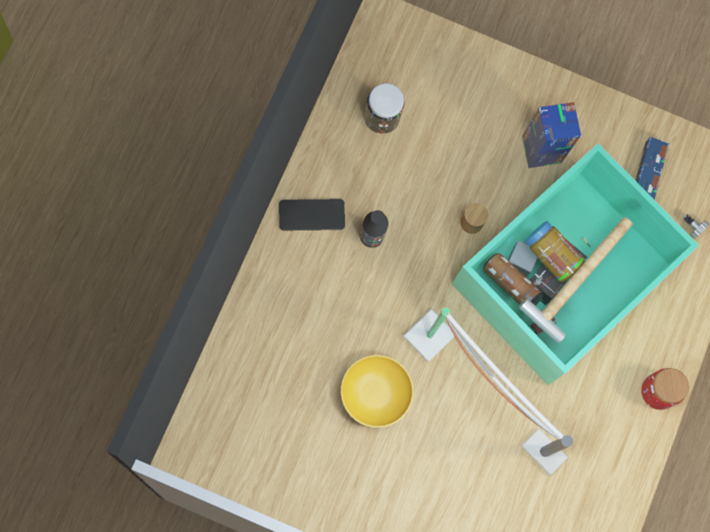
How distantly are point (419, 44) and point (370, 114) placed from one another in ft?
0.812

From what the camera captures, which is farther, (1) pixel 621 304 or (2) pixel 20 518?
(2) pixel 20 518

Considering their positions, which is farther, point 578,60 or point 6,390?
point 578,60

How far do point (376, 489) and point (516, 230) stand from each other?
638mm

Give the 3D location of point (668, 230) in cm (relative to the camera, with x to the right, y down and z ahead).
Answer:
(66.2, -7.6, 287.9)

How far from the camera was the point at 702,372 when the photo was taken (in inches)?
143.41

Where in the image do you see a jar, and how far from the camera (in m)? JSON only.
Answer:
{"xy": [383, 108], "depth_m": 2.921}

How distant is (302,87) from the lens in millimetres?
2674

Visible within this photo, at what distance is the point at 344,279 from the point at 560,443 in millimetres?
596

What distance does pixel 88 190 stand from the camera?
11.953 feet

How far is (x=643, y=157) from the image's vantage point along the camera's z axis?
9.934ft

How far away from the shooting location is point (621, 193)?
2937mm

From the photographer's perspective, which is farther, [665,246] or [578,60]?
[578,60]

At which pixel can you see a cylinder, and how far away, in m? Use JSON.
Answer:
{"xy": [474, 218], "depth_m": 2.931}

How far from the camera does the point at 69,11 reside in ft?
12.322

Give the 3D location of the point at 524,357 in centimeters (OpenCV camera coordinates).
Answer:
(36.2, 19.7, 292.0)

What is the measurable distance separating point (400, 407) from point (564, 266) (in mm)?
452

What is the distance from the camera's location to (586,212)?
3.019 metres

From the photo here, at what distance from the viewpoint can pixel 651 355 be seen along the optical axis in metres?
2.958
